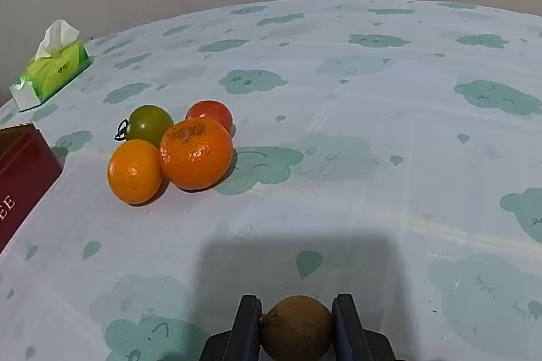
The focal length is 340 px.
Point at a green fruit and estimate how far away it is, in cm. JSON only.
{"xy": [148, 123], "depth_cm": 21.1}
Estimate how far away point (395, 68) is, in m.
0.26
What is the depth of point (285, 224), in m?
0.16
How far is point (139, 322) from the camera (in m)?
0.14
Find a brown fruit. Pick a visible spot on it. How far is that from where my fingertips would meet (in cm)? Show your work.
Where the fingertips would meet: pixel (299, 314), depth ≈ 12.9 cm
Brown fruit: pixel (296, 329), depth ≈ 10.6 cm
Ahead = object depth − fingertip depth = 10.6 − 12.9 = -2.3 cm
Right of the fingertips ≈ -0.1 cm
Down from the fingertips ≈ -0.1 cm
Straight-line distance = √(ahead² + right² + down²) = √((-2.3)² + (-0.1)² + (-0.1)²) = 2.3 cm
